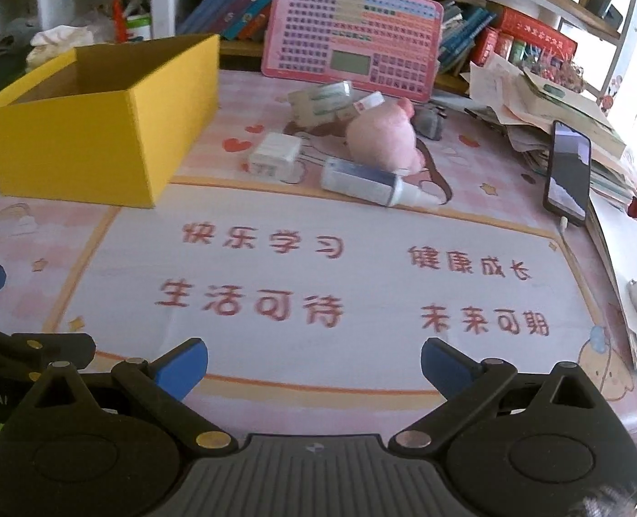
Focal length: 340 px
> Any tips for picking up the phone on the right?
Grip it gently by its side edges, keep pressure off the screen, and watch the cable at its lower end.
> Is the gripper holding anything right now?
No, there's nothing between its jaws.
> How far away from the viewer does pixel (368, 147) sit?
Around 32.8 centimeters.
> The pink keyboard toy seen at (351, 33) further away than the pink plush pig seen at (383, 140)?
Yes.
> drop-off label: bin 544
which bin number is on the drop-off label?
Bin 544
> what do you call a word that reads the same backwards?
A palindrome
> From where the camera stands, is the open yellow cardboard box seen at (92, 140) or the white-and-blue squeeze bottle seen at (365, 183) closer?
The open yellow cardboard box.
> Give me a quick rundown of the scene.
A black two-jaw gripper faces a desk covered by a pink mat printed with red Chinese characters. An open yellow box sits on the left, a few small items including a pink pig figure and a white tube are grouped near the middle, and a phone lies on papers at the right. A pink learning board and books are at the back.
